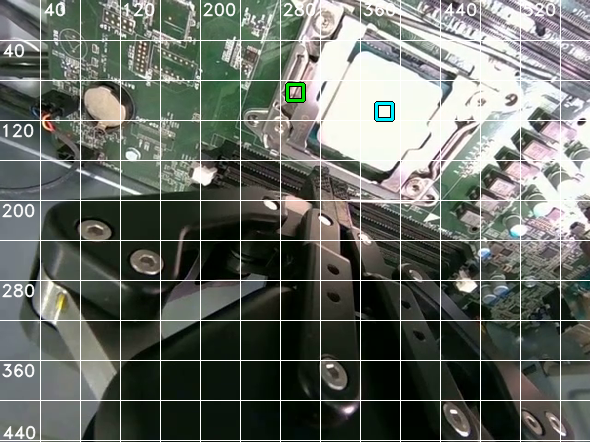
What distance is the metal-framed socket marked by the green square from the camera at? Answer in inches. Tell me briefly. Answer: Looks like 6.0 inches.
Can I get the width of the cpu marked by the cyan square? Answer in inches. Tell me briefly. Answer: Best guess: 1.7 inches.
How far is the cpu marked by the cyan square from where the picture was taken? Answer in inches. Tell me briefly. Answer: It's about 5.9 inches away.
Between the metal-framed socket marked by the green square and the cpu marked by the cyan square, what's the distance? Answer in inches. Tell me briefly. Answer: approx 1.5 inches
